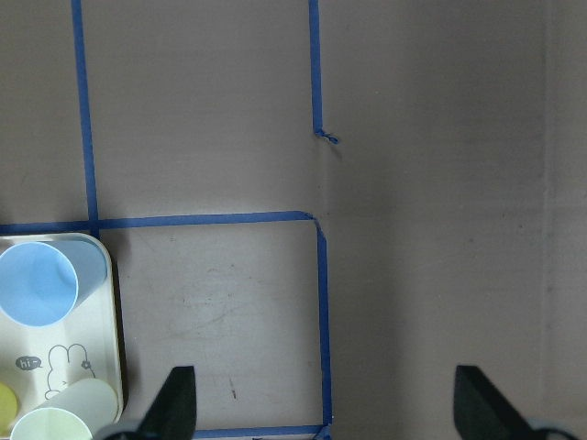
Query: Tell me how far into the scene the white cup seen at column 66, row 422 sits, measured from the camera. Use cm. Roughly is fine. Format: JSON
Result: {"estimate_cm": 46}
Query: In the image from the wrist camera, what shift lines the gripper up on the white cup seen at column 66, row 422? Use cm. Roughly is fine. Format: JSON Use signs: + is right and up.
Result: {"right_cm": -26, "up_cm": -19}
